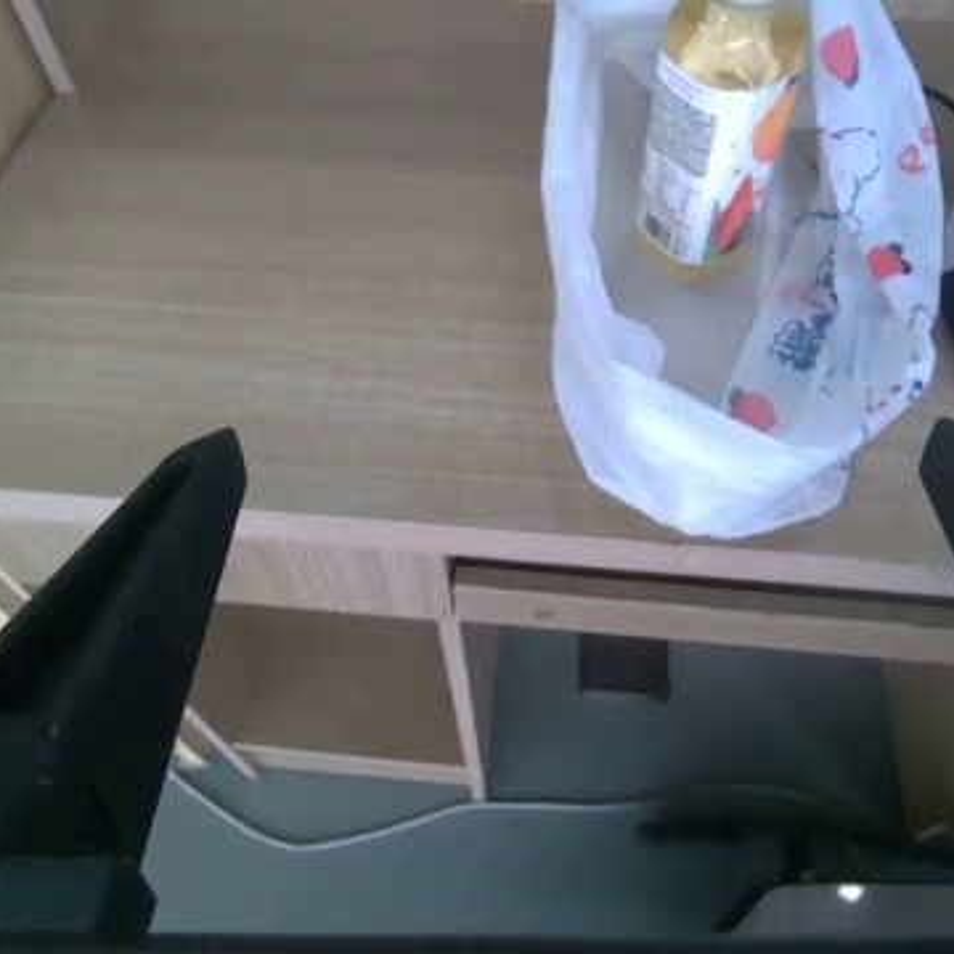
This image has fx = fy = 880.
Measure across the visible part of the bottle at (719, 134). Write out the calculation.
Real size ~ 6.9 cm
Opposite edges: (649, 117), (780, 150)
Apparent size = sqrt((780 - 649)**2 + (150 - 117)**2) = 135 px
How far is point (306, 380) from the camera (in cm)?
46.9
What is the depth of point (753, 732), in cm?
107.3
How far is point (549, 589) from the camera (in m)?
0.513
